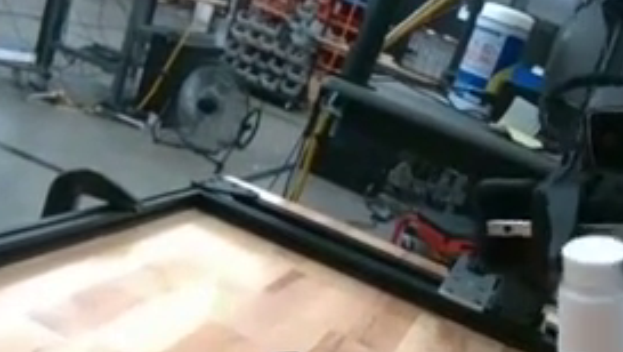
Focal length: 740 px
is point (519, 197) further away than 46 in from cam no
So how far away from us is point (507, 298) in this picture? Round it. around 30 in
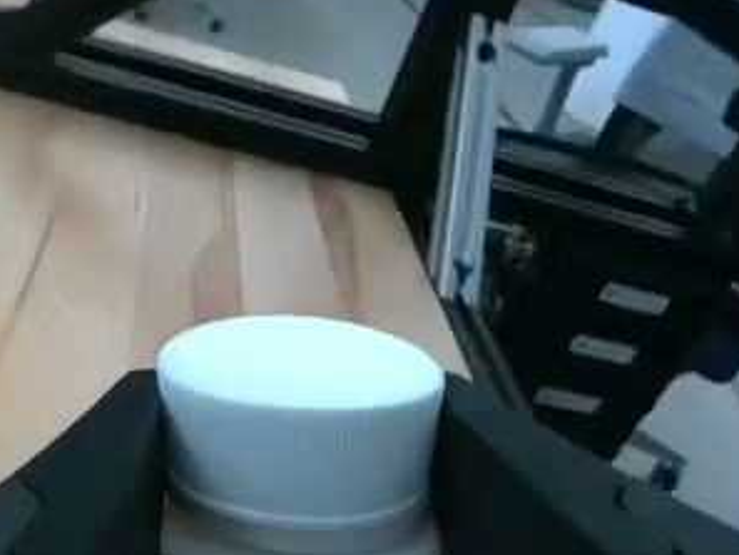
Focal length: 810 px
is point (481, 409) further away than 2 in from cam yes
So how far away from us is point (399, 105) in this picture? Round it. around 18 in
